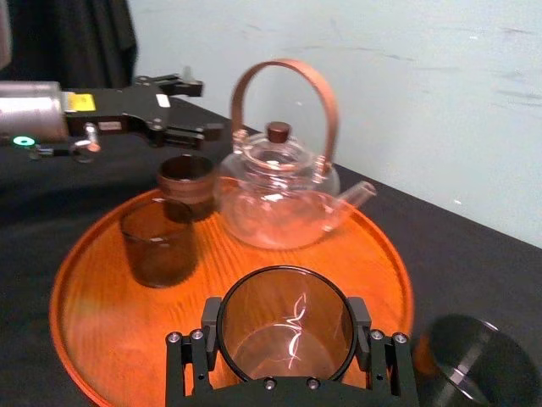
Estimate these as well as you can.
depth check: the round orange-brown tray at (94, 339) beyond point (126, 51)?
No.
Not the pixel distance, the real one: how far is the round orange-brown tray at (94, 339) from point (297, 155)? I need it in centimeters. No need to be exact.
25 centimeters.
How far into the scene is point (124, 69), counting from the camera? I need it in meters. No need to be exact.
0.92 meters.
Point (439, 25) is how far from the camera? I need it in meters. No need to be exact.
0.40 meters.
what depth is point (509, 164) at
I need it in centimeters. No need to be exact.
40 centimeters.
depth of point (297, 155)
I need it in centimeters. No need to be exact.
35 centimeters.
